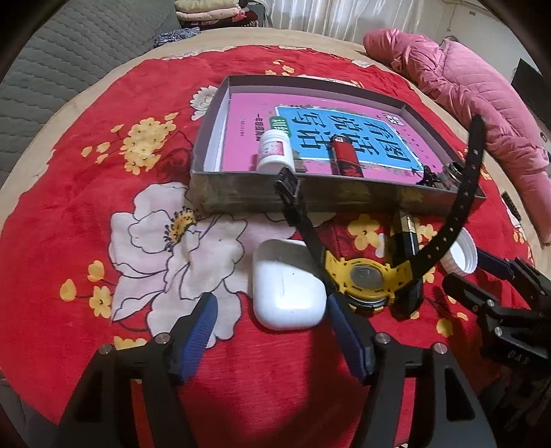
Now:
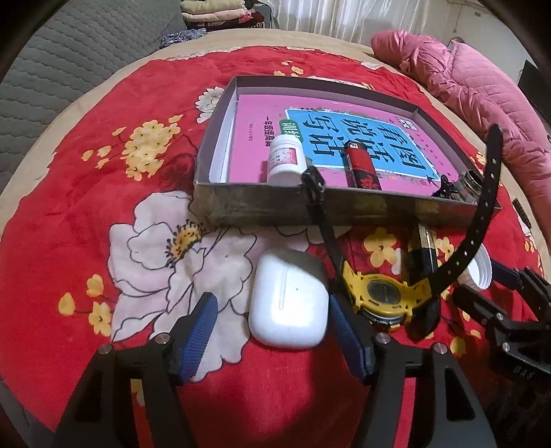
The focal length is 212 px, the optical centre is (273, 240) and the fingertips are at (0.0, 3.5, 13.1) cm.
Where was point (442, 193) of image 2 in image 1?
[425, 182]
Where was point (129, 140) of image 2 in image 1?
[127, 136]
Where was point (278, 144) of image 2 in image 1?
[267, 138]
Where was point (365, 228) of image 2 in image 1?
[349, 215]
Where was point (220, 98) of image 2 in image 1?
[214, 97]
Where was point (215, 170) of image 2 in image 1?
[209, 162]
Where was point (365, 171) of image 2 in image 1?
[349, 162]
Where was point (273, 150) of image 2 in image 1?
[262, 144]
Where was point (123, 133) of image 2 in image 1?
[121, 130]
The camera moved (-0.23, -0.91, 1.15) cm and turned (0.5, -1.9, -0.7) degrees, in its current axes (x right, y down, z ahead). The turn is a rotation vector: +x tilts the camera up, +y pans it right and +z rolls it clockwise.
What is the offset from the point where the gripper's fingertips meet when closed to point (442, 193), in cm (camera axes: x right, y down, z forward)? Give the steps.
Same point in image 1: (425, 182)
Lens distortion: too large to triangulate
Depth by eye ≈ 14.3 cm
Right of the camera ≈ 15.4 cm
Down from the camera ≈ -4.3 cm
Offset = (right, down, depth) - fingertips = (15.4, -4.3, 14.3) - (0.0, 3.5, 13.1) = (15.4, -7.8, 1.2) cm
Between the fingers? no
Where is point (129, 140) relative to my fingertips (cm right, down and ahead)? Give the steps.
Same point in image 1: (127, 136)
Lens distortion: too large to triangulate
Depth by eye ≈ 17.1 cm
Right of the camera ≈ -15.6 cm
Down from the camera ≈ -11.0 cm
Offset = (right, down, depth) - fingertips = (-15.6, -11.0, 17.1) - (0.0, 3.5, 13.1) = (-15.6, -14.5, 4.0) cm
Between the fingers? no
